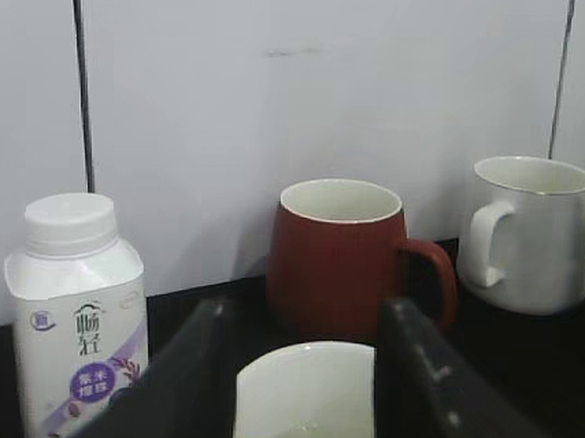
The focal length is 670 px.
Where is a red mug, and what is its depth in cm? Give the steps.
Location: (339, 244)
Edges: (270, 260), (450, 260)
Size in pixels = 450 - 270 = 180 px
Actual size ≈ 11.1 cm
Depth = focal length · actual size / size in pixels = 670 · 11.1 / 180 = 41.3 cm
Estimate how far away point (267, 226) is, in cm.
49.9
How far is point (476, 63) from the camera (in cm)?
54.7
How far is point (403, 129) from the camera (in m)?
0.533
